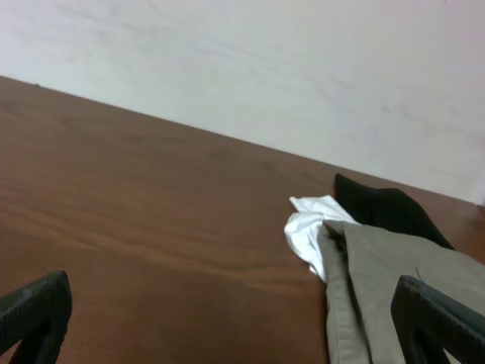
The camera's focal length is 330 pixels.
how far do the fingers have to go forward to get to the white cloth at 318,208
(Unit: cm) 33.7 cm
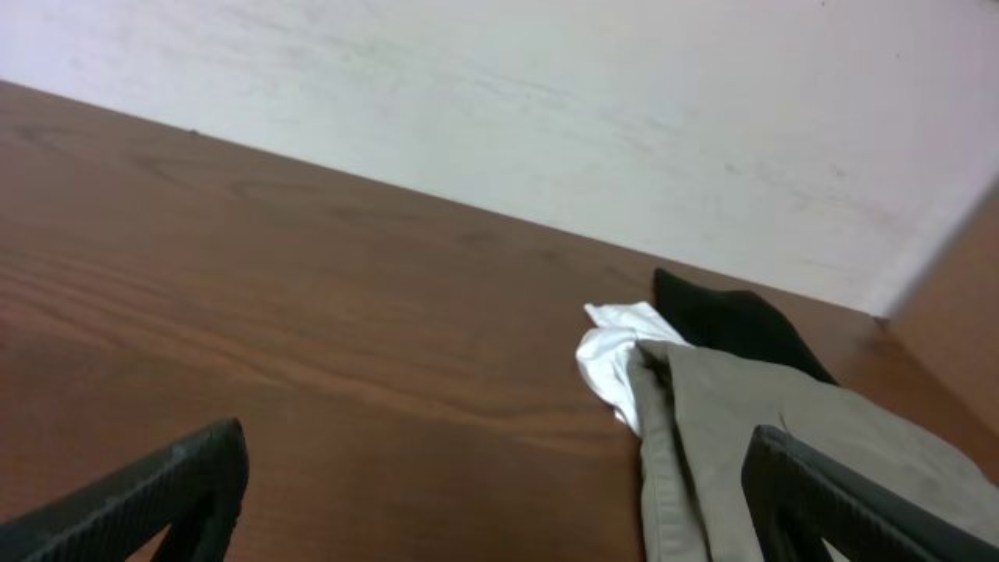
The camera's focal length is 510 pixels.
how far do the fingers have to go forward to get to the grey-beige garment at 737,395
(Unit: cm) 19.8 cm
